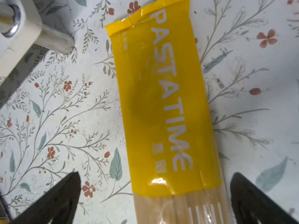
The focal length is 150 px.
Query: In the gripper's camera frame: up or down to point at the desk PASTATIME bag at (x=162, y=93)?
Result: up
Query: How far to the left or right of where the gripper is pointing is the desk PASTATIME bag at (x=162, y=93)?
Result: right: 0.007 metres
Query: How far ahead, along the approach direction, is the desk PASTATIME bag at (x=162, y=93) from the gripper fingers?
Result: 0.049 metres
